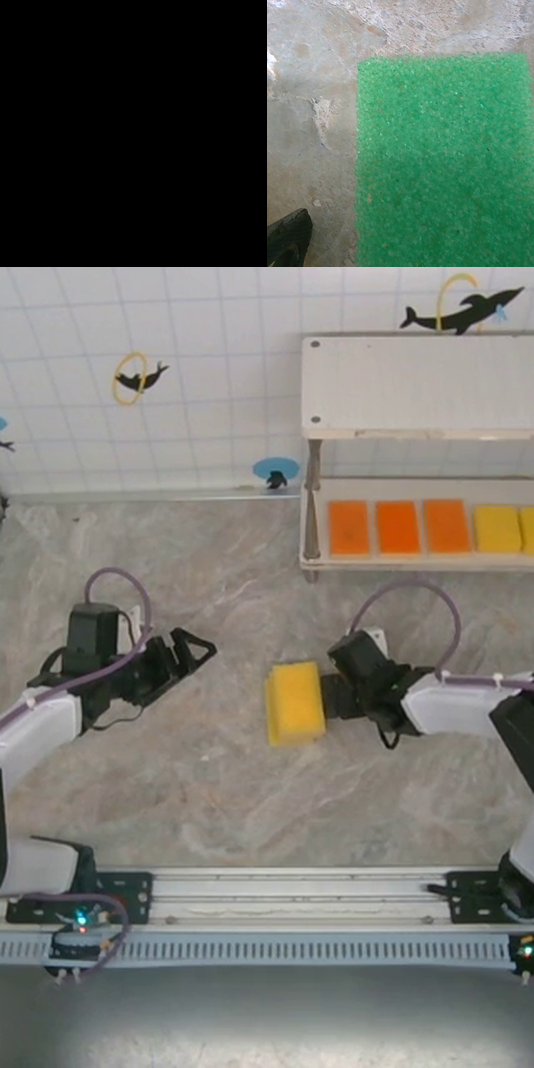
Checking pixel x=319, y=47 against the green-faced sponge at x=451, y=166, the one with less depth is the green-faced sponge at x=451, y=166.
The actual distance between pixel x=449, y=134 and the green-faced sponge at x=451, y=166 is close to 13 millimetres.
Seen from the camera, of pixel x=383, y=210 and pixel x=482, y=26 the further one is pixel x=482, y=26.
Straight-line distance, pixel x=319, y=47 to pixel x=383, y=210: 85 millimetres.
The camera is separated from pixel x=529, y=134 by 95 millimetres.
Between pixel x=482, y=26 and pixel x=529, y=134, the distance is 58 millimetres.
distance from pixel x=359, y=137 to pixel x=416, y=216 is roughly 43 millimetres
